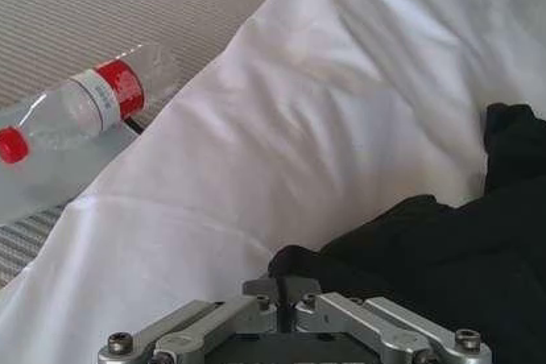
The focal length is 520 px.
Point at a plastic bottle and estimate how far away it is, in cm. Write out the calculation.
Pixel: (82, 103)
Edge pixels: (70, 78), (99, 133)
Size in the image = sqrt((99 - 70)**2 + (133 - 78)**2) = 62 px
Physical size ~ 5.9 cm
Distance from the camera = focal length * physical size / size in the image = 520 * 5.9 / 62 = 49.5 cm
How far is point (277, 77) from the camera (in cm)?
38.3
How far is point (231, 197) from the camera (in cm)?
28.0
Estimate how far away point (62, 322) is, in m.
0.22
